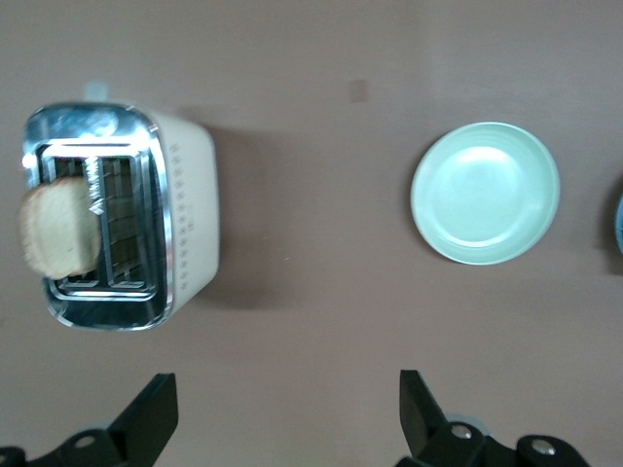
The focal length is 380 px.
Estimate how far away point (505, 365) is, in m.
0.59
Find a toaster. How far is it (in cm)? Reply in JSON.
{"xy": [190, 224], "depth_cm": 44.7}
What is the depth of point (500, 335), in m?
0.58
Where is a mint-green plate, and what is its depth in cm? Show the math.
Position in the image: (485, 192)
Edges: (410, 193), (560, 193)
Apparent span = 560 - 410 = 150 px
Physical span ≈ 20.8 cm
Depth = focal length · physical span / apparent span = 380 · 20.8 / 150 = 52.7 cm
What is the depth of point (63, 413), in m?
0.66
